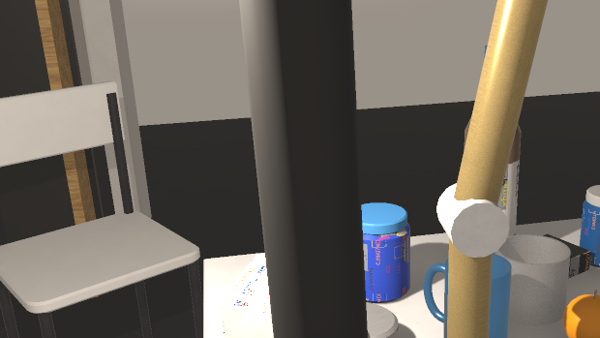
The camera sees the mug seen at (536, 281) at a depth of 78.6 cm.
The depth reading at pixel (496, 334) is 72.0 cm.
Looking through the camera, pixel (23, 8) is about 244.6 cm away.
